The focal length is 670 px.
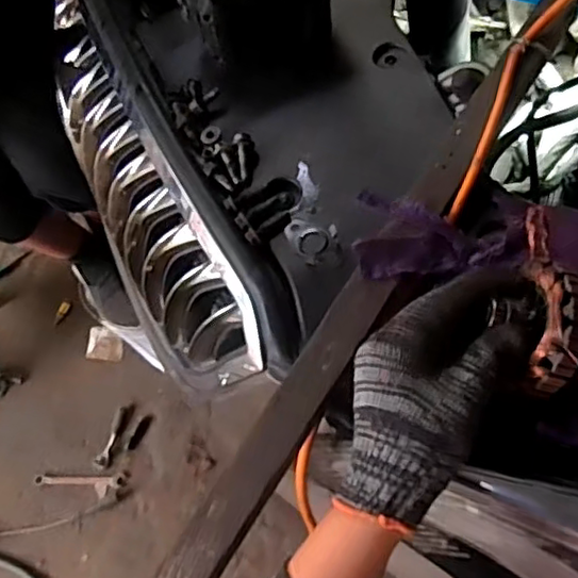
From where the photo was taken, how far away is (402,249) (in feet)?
1.54

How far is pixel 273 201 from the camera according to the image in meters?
0.54

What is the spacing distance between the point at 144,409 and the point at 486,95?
1.36 metres

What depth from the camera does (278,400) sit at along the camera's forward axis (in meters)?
0.45

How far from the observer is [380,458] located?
0.35 metres

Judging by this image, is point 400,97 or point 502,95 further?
point 400,97

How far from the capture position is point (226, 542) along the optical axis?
1.397 ft

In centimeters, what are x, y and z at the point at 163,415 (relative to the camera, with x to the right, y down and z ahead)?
(-29.5, 30.5, 167.3)

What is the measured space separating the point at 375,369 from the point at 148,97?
37.0 centimetres

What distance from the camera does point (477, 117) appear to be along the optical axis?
50.6 centimetres

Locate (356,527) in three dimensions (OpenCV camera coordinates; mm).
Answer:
(36, 124, 352)

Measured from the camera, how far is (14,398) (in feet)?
5.91

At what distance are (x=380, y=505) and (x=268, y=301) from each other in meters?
0.20

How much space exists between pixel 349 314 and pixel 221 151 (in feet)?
0.62

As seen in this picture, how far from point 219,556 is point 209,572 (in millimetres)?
11

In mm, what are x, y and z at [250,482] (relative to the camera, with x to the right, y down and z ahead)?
(-22, 123, 434)

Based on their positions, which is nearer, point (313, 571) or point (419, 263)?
point (313, 571)

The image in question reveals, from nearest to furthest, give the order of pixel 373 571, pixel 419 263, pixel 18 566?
pixel 373 571, pixel 419 263, pixel 18 566

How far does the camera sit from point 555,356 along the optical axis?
0.35 m

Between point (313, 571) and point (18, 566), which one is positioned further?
point (18, 566)

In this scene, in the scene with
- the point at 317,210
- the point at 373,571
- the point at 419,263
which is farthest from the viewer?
the point at 317,210

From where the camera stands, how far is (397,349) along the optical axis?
1.186 feet

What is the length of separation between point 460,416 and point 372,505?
6.5 centimetres
